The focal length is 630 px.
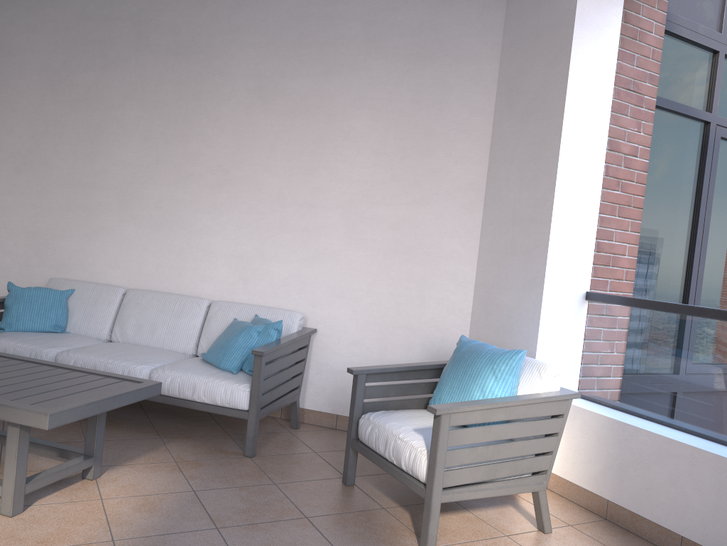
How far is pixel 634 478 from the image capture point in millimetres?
3000

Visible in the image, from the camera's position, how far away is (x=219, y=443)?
364 centimetres

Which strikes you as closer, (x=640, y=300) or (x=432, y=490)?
(x=432, y=490)

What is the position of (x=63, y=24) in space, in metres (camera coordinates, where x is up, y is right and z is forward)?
(1.89, -2.28, 4.79)

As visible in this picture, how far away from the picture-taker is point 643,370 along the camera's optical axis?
3.23 metres

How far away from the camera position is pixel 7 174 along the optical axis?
4.95m

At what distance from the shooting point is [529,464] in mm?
2794

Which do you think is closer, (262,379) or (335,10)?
(262,379)

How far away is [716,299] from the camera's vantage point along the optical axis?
4651mm

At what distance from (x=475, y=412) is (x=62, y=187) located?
373cm

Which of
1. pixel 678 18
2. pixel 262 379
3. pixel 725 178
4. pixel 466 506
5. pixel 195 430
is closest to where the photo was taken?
pixel 466 506

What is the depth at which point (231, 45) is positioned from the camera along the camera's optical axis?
4394 mm

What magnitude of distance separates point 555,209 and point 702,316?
0.90 m

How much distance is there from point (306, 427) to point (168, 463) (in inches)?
43.2

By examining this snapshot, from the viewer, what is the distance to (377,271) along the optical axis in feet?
13.5

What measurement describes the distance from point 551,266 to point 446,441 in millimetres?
1310

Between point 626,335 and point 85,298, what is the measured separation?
3538 mm

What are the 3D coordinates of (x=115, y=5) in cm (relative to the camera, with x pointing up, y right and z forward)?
(198, -184, 466)

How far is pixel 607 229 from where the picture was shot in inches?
142

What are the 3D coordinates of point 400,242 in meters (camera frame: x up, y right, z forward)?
(0.19, 0.24, 4.05)

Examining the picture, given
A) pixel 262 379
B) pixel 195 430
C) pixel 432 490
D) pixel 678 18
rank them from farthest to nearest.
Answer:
pixel 678 18 → pixel 195 430 → pixel 262 379 → pixel 432 490

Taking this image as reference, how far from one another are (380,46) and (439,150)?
31.4 inches

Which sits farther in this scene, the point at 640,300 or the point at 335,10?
the point at 335,10
